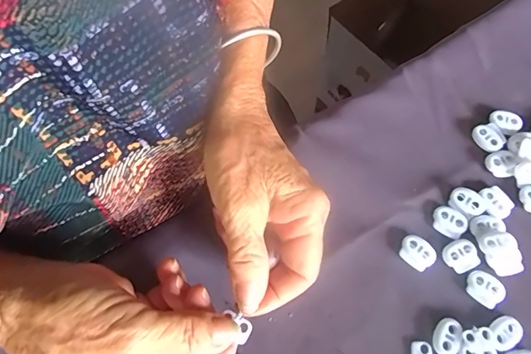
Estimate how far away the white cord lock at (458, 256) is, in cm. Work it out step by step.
Edges: (444, 262), (475, 246)
True size ≈ 2.3 cm
Apparent size = sqrt((475 - 444)^2 + (262 - 246)^2) = 35 px
Focal length ≈ 410 px
Depth = focal length * true size / apparent size = 410 * 2.3 / 35 = 26.9 cm
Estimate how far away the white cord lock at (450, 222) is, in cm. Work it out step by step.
Edges: (433, 213), (467, 229)
True size ≈ 2.6 cm
Apparent size = sqrt((467 - 433)^2 + (229 - 213)^2) = 38 px
Depth = focal length * true size / apparent size = 410 * 2.6 / 38 = 28.1 cm
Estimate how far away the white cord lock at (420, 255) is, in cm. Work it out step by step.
Edges: (402, 240), (433, 264)
True size ≈ 2.6 cm
Apparent size = sqrt((433 - 402)^2 + (264 - 240)^2) = 39 px
Depth = focal length * true size / apparent size = 410 * 2.6 / 39 = 27.3 cm
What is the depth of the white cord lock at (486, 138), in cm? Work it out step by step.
Edges: (478, 125), (499, 150)
True size ≈ 2.4 cm
Apparent size = sqrt((499 - 478)^2 + (150 - 125)^2) = 33 px
Depth = focal length * true size / apparent size = 410 * 2.4 / 33 = 29.8 cm
